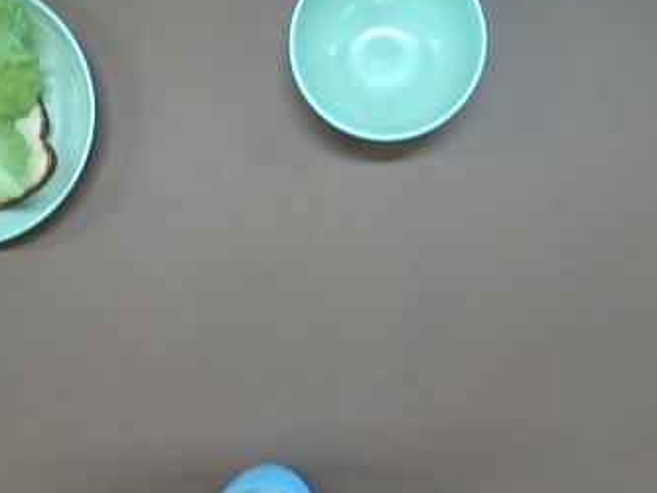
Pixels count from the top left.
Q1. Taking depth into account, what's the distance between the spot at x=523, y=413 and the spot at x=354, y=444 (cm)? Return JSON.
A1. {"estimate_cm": 13.1}

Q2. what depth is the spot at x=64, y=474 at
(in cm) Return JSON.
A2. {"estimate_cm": 56.9}

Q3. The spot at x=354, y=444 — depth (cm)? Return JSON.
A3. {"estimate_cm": 57.8}

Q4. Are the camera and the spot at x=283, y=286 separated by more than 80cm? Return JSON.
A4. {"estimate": false}

